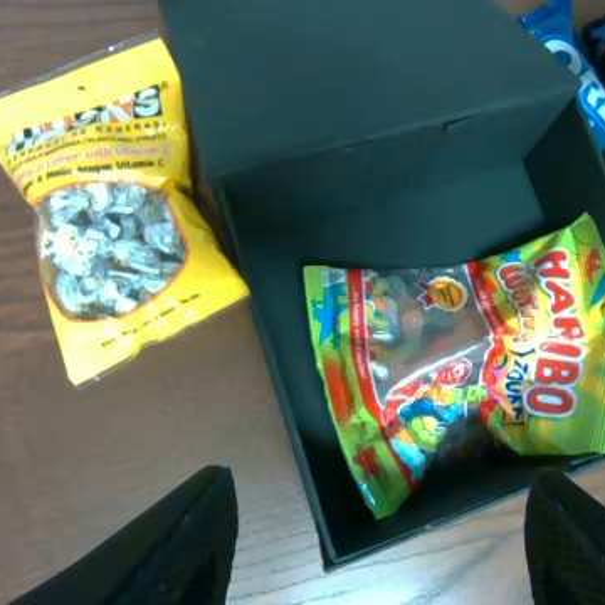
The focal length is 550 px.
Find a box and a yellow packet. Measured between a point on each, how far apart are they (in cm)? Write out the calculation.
Box: at (390, 123), depth ≈ 26.6 cm
Yellow packet: at (88, 126), depth ≈ 29.2 cm
Offset in the image plane ≈ 16.3 cm
Depth offset = 29.2 − 26.6 = 2.6 cm
Distance = √(offset in the image plane² + depth offset²) = √(16.3² + 2.6²) = 16.5 cm
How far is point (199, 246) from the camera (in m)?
0.293
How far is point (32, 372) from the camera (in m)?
0.298
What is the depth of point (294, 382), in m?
0.311
